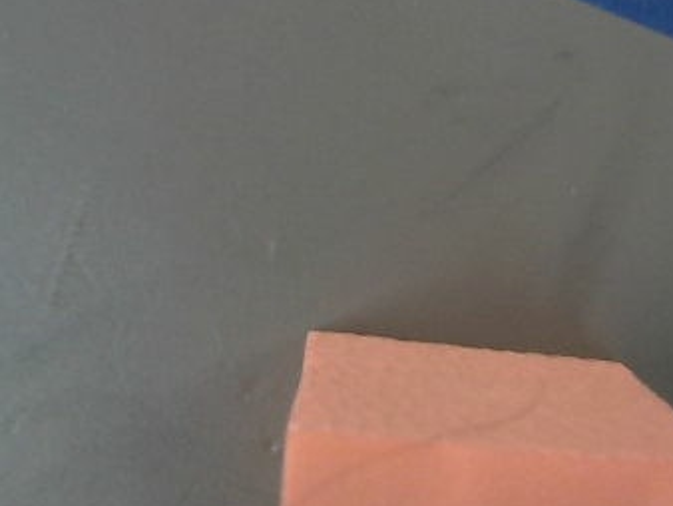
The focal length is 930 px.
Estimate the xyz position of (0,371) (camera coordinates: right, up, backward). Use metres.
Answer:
(-0.062, -0.022, -0.176)

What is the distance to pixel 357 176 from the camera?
0.17 m

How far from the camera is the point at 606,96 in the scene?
0.17 meters

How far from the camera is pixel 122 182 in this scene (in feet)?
0.56

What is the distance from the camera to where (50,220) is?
0.17 m

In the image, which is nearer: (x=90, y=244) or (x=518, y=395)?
(x=518, y=395)

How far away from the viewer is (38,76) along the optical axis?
0.554ft

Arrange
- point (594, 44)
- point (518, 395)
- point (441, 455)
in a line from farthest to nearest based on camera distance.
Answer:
point (594, 44) > point (518, 395) > point (441, 455)

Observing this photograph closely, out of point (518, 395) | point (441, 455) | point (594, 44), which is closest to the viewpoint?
point (441, 455)

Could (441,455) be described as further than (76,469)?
No

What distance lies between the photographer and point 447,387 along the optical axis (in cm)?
14.3

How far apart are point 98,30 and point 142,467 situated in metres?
0.08

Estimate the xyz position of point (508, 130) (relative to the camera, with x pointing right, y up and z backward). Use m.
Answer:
(0.032, 0.023, -0.168)

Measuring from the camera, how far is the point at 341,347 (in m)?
0.16

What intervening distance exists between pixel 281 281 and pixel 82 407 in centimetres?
4.4

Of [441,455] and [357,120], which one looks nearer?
[441,455]

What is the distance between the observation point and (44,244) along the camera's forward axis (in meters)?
0.17

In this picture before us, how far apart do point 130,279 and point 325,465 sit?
70 millimetres

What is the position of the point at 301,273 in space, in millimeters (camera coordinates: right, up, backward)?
(-6, -4, -172)

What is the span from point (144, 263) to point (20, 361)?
0.03 m

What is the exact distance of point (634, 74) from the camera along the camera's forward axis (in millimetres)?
166

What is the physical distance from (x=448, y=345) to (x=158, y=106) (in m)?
0.07
